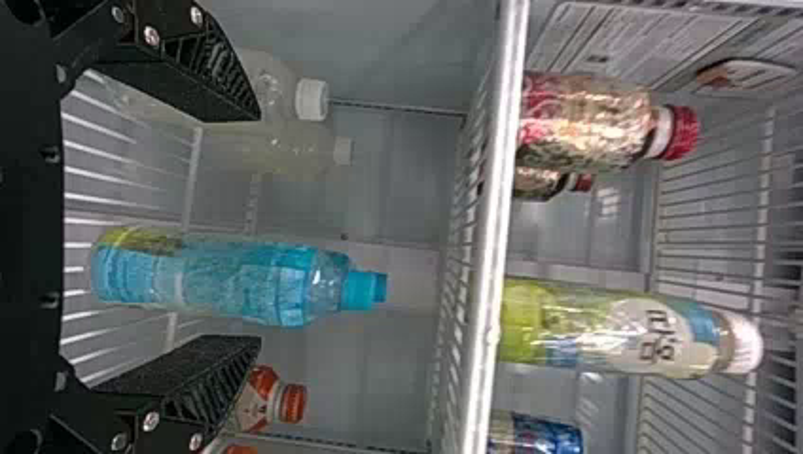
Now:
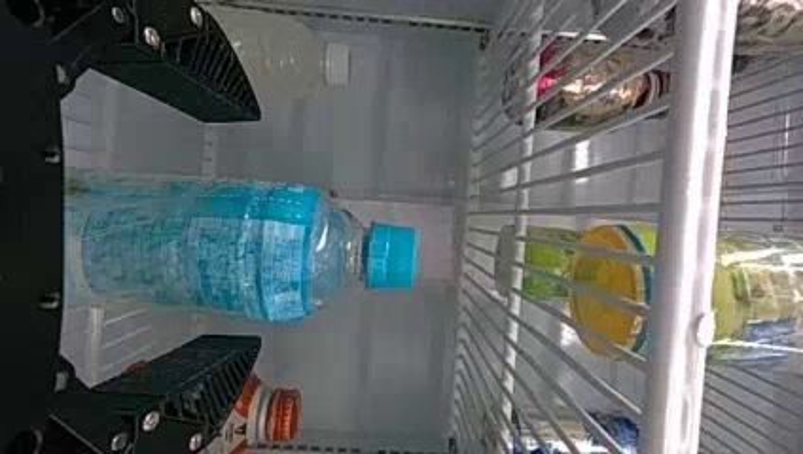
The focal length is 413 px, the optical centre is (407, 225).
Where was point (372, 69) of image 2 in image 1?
[377, 142]
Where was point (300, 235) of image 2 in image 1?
[301, 276]
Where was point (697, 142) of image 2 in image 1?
[488, 241]
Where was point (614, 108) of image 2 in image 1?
[542, 186]
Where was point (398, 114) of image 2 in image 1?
[397, 177]
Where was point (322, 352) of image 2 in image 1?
[330, 364]
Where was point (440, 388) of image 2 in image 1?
[423, 399]
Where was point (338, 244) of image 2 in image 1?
[323, 282]
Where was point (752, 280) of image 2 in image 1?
[552, 314]
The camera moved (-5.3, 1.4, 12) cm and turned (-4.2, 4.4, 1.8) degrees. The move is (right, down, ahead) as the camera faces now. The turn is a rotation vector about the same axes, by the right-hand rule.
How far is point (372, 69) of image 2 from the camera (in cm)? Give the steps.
In image 1: (377, 142)
Lens distortion: small
Corrected for the turn = (377, 142) rotated by (4.2, -4.4, -1.8) degrees = (341, 111)
Shift in y = 111 - 69 = 42 px
Pixels from centre = 111 - 225 = -114 px
Depth = (focal length * move down - pixels from centre * move ahead) / shift = (413 * 1.4 - (-114) * 12) / 42 = (578.2 - (-1368)) / 42 = 1946.2 / 42 = 46.3 cm
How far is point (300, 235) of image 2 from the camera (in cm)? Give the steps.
In image 1: (301, 276)
Lens distortion: small
Corrected for the turn = (301, 276) rotated by (4.2, -4.4, -1.8) degrees = (269, 250)
Shift in x = 269 - 300 = -31 px
Pixels from centre = 269 - 407 = -138 px
Depth = (focal length * move right - pixels from centre * move ahead) / shift = (413 * (-5.3) - (-138) * 12) / (-31) = (-2188.9 - (-1656)) / (-31) = -532.9 / (-31) = 17.2 cm
